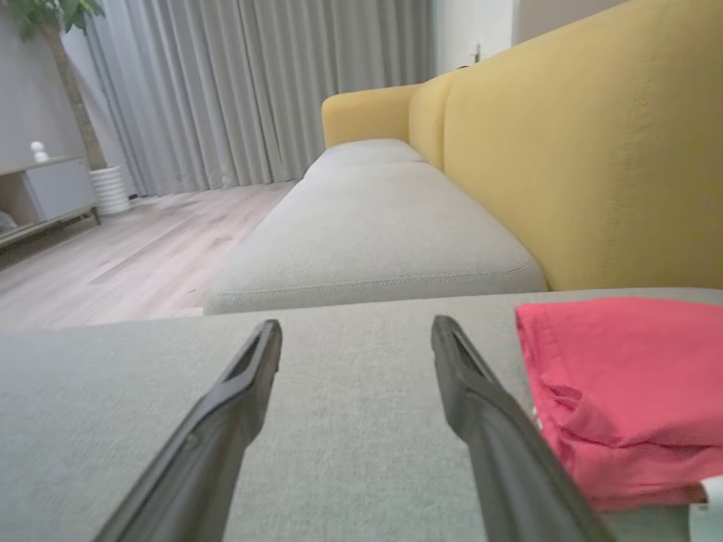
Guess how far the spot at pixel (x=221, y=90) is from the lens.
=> 10.8 feet.
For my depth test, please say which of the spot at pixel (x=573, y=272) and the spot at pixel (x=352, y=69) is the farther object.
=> The spot at pixel (x=352, y=69).
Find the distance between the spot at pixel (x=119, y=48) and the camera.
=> 10.4 feet.
